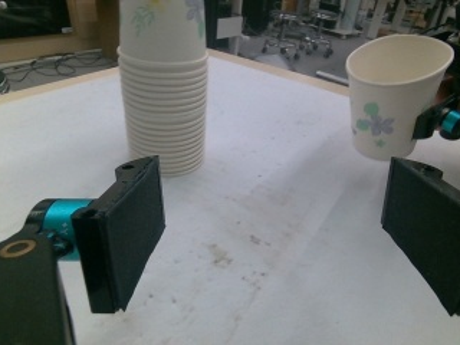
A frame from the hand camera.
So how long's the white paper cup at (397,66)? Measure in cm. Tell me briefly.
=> Judging from the image, the white paper cup at (397,66) is about 9.8 centimeters long.
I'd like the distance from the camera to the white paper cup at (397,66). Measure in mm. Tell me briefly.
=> The distance from the camera to the white paper cup at (397,66) is 250 millimeters.
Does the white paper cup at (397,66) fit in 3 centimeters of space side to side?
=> nope
